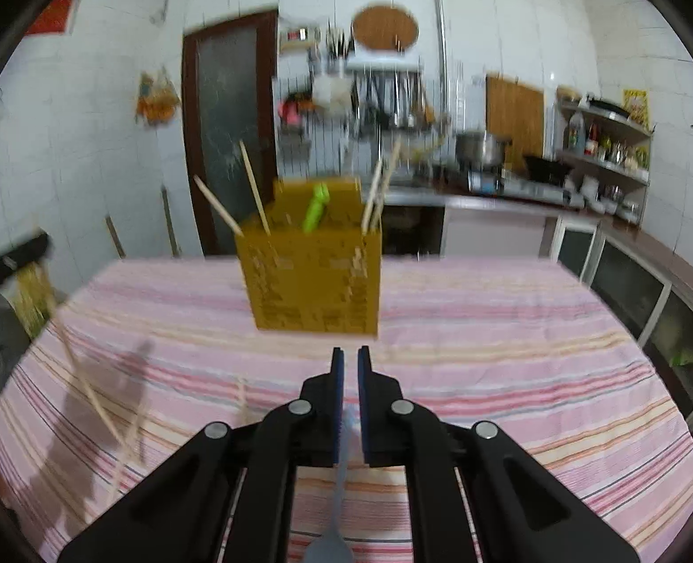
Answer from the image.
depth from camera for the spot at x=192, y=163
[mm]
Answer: 1456 millimeters.
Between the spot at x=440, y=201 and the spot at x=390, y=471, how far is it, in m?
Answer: 0.97 meters.
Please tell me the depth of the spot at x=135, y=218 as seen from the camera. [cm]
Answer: 127 centimeters.
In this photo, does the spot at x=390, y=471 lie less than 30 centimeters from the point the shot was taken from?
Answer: Yes.
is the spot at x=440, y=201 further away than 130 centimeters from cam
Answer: No.
